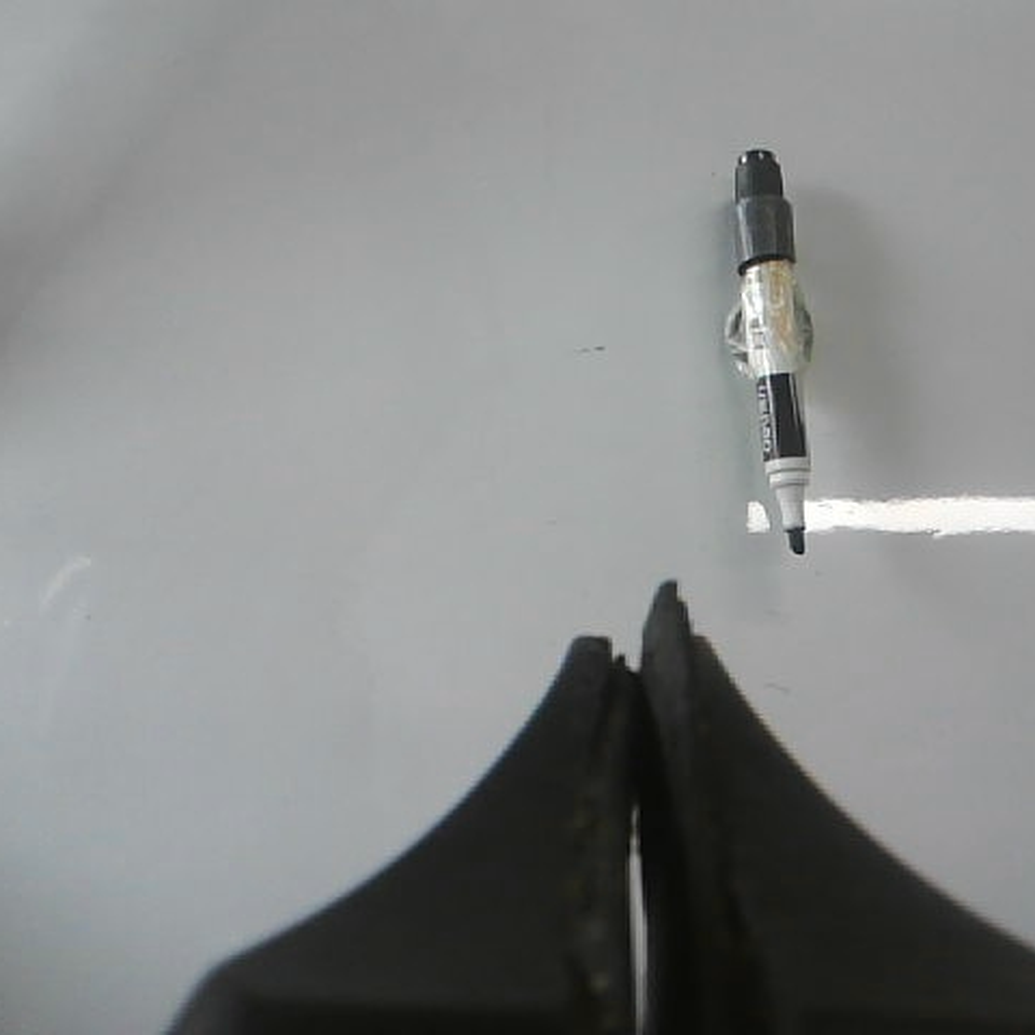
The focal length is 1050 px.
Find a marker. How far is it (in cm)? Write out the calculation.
Location: (768, 324)
Opposite edges: (769, 152), (769, 479)
Span in the image = 479 - 152 = 327 px
Physical span ≈ 11.2 cm
Depth = focal length × physical span / span in the image = 1050 × 11.2 / 327 = 36.0 cm
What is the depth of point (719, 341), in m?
0.37
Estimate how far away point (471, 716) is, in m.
0.36
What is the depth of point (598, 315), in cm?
37.4
